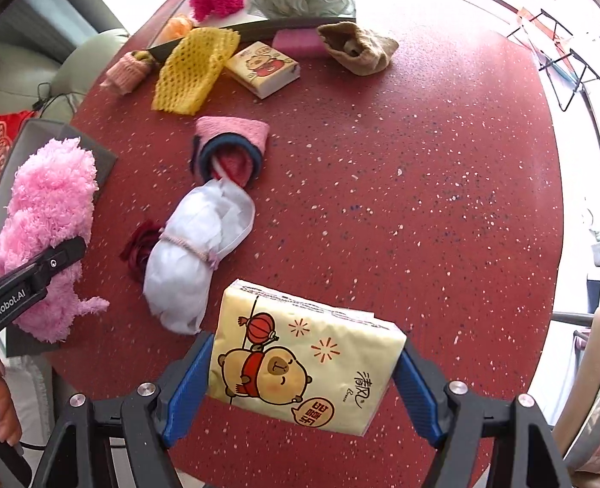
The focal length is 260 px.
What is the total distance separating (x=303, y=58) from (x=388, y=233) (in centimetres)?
22.5

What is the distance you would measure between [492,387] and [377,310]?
0.15 m

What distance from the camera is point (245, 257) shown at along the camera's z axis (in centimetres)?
22.3

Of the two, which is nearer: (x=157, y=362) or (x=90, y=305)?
(x=90, y=305)

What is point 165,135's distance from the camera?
0.848 feet

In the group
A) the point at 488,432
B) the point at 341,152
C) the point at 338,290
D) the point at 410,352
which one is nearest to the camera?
the point at 488,432

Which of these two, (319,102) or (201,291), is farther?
(319,102)

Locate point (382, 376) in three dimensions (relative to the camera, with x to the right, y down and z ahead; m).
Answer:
(0.032, 0.051, 0.090)

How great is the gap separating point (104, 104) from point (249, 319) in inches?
17.45

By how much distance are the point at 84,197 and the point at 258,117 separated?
181 mm

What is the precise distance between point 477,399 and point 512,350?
0.20 meters

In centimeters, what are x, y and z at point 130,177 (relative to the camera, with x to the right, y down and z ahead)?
(-19.7, -8.1, 25.4)

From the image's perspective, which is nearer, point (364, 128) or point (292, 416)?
point (292, 416)

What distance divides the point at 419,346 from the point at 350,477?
5.87 inches

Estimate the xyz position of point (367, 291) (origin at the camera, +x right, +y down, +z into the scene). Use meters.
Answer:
(0.055, 0.038, 0.208)

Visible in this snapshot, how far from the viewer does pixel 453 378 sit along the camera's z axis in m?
0.18

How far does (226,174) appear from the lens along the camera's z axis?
208mm

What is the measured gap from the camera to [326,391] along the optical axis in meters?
0.09

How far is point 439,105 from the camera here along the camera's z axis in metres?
0.23

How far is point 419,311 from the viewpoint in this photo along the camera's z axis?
0.656 feet

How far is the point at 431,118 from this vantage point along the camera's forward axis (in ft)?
0.75

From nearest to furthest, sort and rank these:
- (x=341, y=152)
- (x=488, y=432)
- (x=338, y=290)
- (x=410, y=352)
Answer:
(x=488, y=432) < (x=410, y=352) < (x=338, y=290) < (x=341, y=152)

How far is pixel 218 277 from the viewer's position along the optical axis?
0.22 metres
